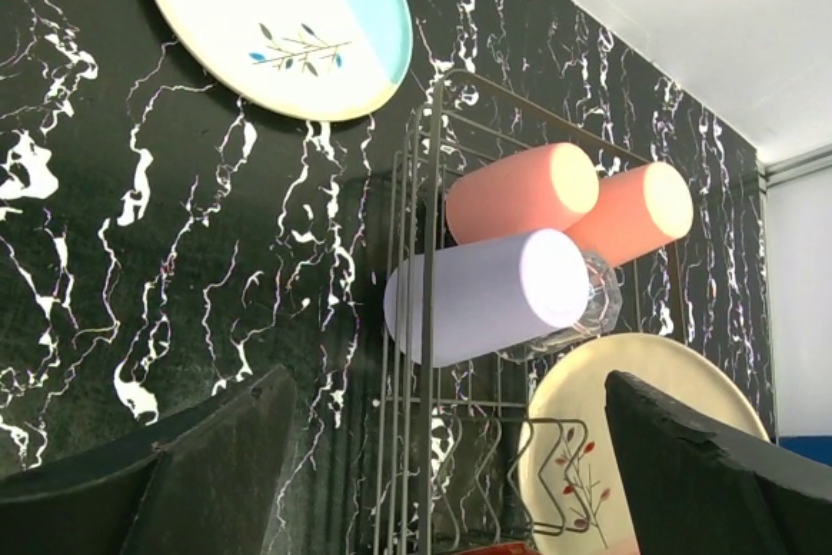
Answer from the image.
Lining my fingers up with the blue-and-cream plate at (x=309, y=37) takes a sideways move of 0.115 metres left.
In the pointing direction, the distance still to close between the jaws and the salmon-pink cup at (x=541, y=188) is 0.237 metres.
The side-to-side move that centers the gripper on the salmon-pink cup at (x=541, y=188) is 0.057 metres right.
